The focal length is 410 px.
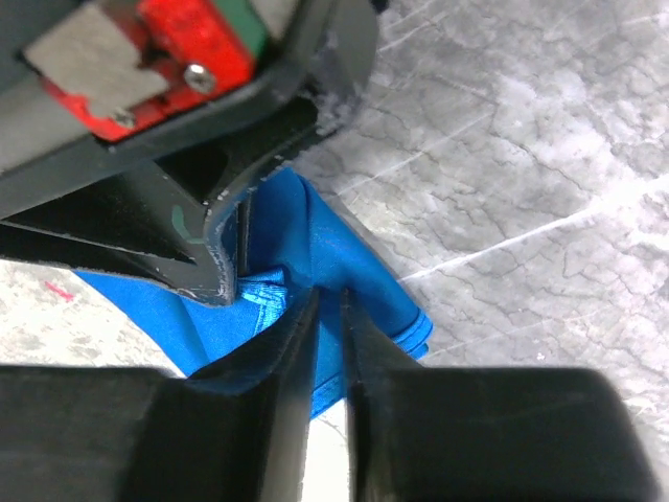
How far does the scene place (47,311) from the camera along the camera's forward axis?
7.30 inches

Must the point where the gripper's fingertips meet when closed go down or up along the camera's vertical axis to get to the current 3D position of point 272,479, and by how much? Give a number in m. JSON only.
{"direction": "down", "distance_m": 0.021}

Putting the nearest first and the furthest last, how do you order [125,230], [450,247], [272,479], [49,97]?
[49,97]
[272,479]
[125,230]
[450,247]

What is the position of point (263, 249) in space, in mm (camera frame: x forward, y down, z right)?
(147, 0, -28)

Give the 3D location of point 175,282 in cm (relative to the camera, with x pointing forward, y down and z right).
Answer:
(13.1, 1.1, -5.3)

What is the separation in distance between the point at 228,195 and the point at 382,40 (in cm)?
8.7

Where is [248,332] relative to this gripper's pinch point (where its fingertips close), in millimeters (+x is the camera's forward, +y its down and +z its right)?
(1, 12, -29)

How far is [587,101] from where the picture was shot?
12.2cm

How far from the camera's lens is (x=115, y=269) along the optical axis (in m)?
0.117

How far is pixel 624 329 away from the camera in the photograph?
146 mm

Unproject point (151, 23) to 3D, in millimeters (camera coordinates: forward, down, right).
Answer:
(29, -16, -13)

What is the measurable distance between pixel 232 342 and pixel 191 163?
100 mm

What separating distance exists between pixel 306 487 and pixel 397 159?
0.539 feet

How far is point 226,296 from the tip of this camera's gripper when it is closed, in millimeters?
36

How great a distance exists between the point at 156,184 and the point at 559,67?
0.116m

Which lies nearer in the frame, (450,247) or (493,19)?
(493,19)

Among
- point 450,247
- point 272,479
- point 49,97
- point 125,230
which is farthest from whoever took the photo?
point 450,247

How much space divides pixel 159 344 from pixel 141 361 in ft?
0.116

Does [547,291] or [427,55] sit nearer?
[427,55]

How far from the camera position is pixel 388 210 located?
14.4cm

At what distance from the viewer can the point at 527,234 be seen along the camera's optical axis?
0.457 feet

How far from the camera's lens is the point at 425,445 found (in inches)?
1.19

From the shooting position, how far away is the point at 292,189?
137 mm

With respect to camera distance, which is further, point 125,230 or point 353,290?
point 353,290

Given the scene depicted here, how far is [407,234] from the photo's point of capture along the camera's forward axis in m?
0.146

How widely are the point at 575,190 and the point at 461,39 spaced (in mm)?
60

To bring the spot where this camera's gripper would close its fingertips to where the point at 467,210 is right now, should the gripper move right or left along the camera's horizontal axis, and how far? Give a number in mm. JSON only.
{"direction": "right", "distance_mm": 48}
